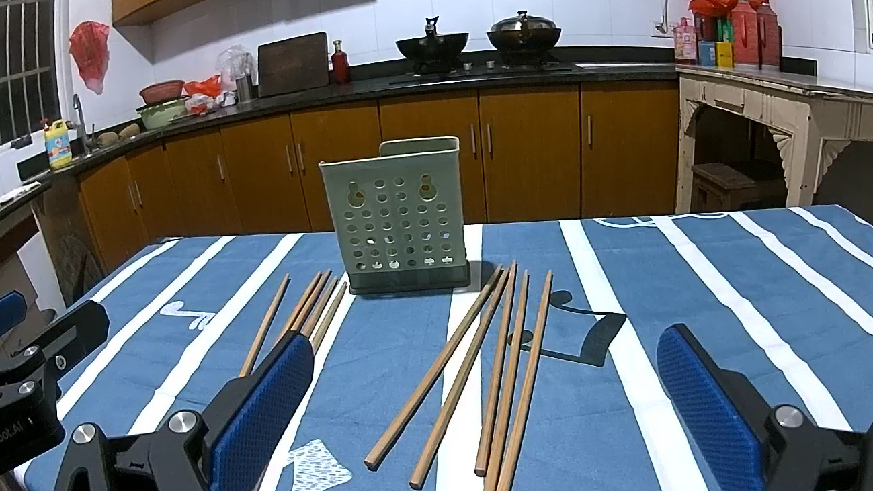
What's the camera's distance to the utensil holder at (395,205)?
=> 37.9cm
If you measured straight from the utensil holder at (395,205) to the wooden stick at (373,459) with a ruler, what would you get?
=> 22.8cm
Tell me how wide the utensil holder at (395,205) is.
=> 12.6cm
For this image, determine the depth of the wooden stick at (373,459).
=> 21.5cm
